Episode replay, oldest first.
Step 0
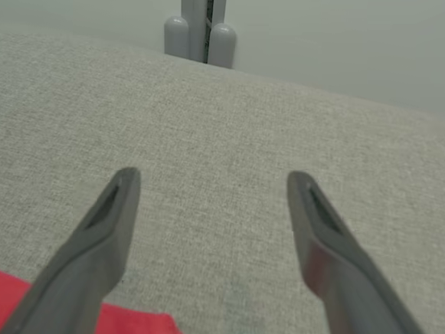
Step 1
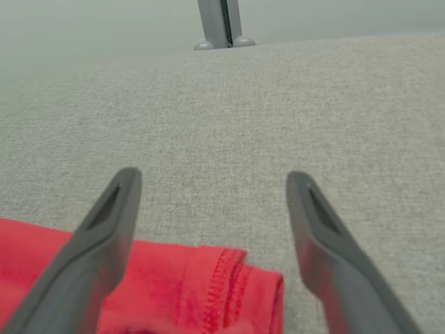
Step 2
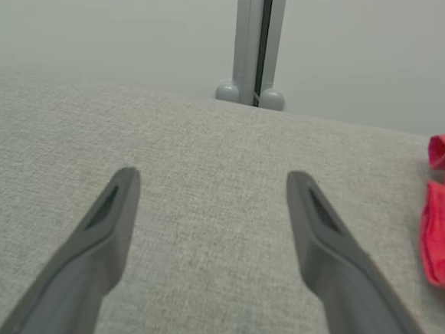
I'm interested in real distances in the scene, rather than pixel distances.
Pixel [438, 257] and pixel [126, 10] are 0.531 meters apart.
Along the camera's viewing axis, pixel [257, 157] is 0.227 meters out.
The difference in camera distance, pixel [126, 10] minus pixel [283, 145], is 0.305 meters.
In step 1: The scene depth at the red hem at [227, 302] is 0.140 meters.
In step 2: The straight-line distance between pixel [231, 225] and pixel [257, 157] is 0.063 meters.
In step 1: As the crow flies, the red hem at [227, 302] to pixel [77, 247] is 0.077 meters.
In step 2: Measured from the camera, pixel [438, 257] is 0.154 meters away.
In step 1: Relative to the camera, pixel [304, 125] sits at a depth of 0.225 meters.
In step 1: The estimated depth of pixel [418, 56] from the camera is 0.278 meters.
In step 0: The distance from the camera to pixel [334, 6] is 0.467 meters.
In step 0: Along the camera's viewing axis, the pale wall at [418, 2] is 0.438 meters out.
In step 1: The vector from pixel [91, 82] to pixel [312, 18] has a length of 0.391 meters.
